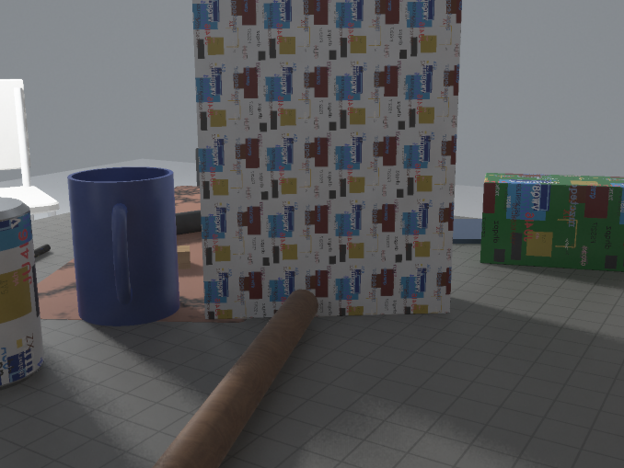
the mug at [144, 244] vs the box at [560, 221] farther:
The box.
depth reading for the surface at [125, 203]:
530 mm.
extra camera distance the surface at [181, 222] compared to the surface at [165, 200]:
273 mm.
